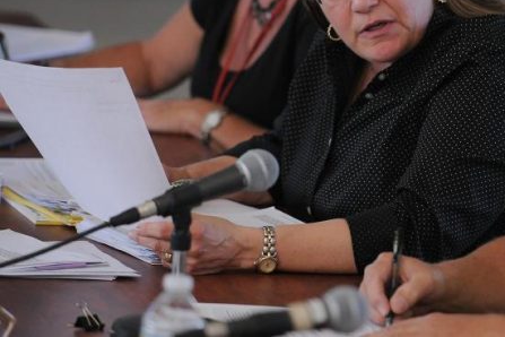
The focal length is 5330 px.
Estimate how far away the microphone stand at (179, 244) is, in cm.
675.7
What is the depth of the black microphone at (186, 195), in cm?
675.2
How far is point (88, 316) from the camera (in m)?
7.014
